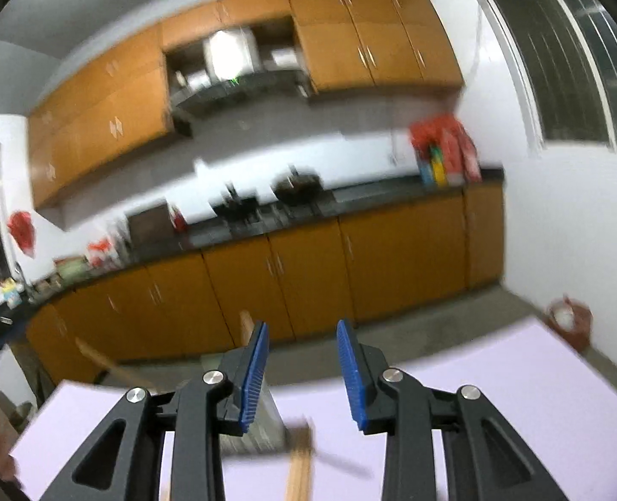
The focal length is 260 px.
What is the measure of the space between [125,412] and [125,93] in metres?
2.110

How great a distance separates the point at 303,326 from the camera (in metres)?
1.583

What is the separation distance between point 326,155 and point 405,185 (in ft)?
2.088

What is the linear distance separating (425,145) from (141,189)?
2.324 m

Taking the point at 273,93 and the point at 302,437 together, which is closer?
the point at 302,437

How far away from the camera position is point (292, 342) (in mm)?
1641

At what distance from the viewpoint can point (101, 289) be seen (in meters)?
1.408

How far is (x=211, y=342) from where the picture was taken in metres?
1.565

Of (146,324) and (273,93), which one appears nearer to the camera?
(146,324)

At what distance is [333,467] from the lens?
265 mm

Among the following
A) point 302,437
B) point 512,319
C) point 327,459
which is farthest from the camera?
point 512,319

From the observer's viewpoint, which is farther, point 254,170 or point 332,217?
point 254,170

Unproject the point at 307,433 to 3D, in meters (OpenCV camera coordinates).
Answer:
(-0.001, 0.283, 0.335)

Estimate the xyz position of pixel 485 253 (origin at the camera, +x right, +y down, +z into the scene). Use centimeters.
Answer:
(125.7, 0.5, 156.4)

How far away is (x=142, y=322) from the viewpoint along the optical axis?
1.491 meters

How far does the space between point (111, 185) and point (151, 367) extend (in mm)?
1591

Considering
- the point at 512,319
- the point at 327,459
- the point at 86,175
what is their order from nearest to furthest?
the point at 327,459 < the point at 512,319 < the point at 86,175

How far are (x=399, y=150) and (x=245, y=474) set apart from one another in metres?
2.183

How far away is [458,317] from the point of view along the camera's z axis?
1.475 metres

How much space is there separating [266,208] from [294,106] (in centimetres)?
83.4

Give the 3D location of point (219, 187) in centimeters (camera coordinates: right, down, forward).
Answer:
(-67.9, -48.6, 190.0)

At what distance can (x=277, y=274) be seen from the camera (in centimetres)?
148.1

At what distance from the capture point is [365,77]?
4.668 ft
